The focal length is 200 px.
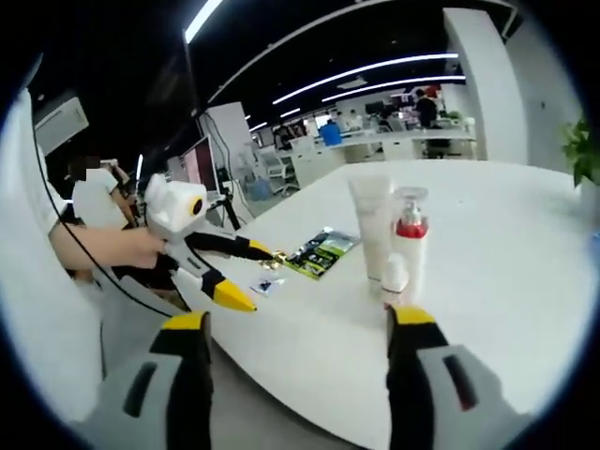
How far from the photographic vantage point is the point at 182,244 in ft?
0.715

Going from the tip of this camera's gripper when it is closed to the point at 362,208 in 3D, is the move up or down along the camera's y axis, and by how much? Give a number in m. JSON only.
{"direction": "up", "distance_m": 0.074}

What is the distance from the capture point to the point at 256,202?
374.3 centimetres

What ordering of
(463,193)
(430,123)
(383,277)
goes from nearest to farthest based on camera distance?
1. (383,277)
2. (463,193)
3. (430,123)

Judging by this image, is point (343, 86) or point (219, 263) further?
point (343, 86)

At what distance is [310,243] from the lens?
0.481 meters

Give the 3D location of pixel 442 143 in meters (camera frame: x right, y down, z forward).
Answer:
(2.310, -1.278, 2.320)

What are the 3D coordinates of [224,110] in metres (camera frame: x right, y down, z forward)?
(-1.832, -2.818, 4.038)

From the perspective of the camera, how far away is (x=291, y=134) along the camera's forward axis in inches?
178.08

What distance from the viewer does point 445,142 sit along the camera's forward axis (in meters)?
2.260

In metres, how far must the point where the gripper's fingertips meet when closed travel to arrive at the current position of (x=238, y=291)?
0.110

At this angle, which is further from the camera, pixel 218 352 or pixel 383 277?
pixel 218 352

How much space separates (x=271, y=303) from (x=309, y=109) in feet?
18.663

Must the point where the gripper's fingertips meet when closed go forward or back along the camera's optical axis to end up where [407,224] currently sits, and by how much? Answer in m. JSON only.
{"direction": "forward", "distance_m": 0.072}

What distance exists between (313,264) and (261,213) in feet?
9.159

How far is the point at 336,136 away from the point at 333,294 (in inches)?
115.03

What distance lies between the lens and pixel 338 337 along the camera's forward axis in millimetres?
235

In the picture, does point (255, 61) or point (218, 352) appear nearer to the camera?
point (218, 352)

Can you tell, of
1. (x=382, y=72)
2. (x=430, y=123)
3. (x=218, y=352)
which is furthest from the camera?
(x=382, y=72)

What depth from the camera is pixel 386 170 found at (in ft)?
2.878

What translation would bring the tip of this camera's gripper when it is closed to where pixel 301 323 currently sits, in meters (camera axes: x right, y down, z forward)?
(-0.007, 0.099, 0.148)

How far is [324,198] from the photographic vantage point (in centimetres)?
75.1

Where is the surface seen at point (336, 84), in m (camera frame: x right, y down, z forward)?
(1.032, -3.814, 4.341)

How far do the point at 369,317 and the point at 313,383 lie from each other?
0.405ft

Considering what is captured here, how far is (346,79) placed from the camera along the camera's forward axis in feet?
13.661

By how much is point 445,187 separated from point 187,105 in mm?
873

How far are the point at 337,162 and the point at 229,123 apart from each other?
10.118 ft
